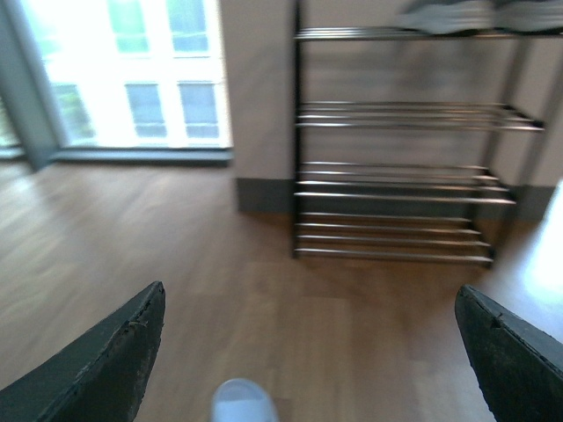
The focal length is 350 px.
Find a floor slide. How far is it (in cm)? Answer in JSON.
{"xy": [243, 403], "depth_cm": 59.6}
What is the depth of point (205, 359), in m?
0.670
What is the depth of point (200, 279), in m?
0.850
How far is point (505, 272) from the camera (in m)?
0.851
